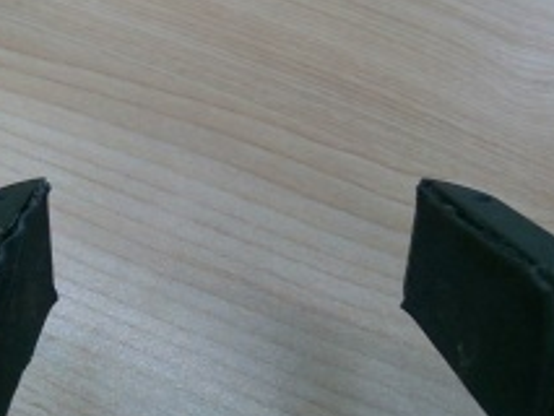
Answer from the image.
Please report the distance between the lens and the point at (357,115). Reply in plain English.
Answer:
About 173 millimeters.
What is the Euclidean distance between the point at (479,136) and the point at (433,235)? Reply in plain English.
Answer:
87 millimeters or so.
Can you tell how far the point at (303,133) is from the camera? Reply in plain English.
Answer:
That's 166 millimeters.
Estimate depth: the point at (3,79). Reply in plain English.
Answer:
It's 157 millimeters away.
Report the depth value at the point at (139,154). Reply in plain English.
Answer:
The point at (139,154) sits about 153 millimeters away.
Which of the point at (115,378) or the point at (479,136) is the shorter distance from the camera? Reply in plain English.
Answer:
Looks like the point at (115,378).
